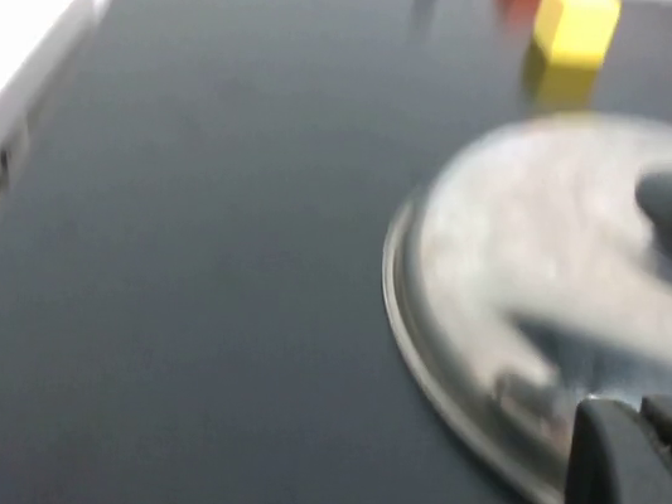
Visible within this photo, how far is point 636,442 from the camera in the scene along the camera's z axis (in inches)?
3.70

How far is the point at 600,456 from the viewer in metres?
0.097

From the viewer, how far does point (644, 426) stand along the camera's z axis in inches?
3.89

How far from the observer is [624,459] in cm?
9.1

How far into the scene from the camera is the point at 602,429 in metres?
0.100

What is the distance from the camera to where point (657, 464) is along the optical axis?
89 mm

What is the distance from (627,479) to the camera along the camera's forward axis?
86 mm
